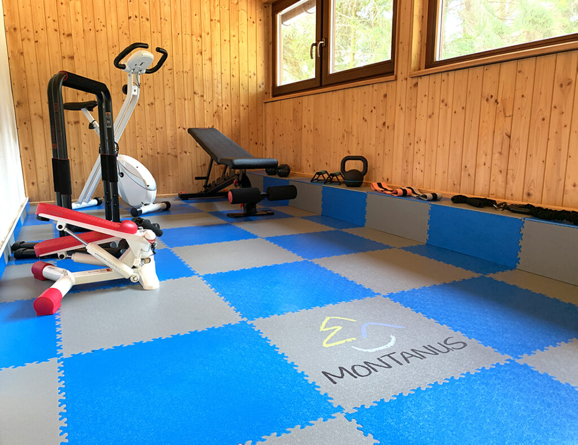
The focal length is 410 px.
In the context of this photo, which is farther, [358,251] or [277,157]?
[277,157]

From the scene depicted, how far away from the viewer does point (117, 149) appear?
3330 mm

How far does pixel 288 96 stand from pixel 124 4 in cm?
233

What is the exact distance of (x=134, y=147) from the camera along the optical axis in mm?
5406

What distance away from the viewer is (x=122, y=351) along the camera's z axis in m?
1.65

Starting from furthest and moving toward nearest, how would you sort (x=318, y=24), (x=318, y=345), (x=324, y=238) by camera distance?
(x=318, y=24) > (x=324, y=238) > (x=318, y=345)

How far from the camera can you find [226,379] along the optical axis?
147 centimetres

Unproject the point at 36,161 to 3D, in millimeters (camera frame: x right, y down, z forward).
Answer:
(-3013, -732, 4895)

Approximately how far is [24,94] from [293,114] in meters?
3.24

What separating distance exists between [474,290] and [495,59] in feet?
5.87

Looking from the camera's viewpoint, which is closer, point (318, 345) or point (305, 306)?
point (318, 345)

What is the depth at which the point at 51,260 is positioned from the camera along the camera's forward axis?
2.90 metres

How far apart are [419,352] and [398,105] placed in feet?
9.38

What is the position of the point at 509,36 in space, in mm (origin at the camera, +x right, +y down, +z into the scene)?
(1627, -1368, 3021)

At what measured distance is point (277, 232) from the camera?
3713 mm

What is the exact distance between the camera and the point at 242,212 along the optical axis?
4.46 metres

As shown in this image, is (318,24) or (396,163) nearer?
(396,163)

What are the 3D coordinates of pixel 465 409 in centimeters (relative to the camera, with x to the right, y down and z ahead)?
(57, 60, 132)

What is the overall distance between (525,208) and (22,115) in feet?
17.1

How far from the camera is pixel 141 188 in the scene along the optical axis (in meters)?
4.26

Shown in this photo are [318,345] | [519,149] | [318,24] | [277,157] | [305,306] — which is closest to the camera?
[318,345]

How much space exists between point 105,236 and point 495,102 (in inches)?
113

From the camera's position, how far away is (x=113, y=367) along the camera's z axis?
1533 millimetres
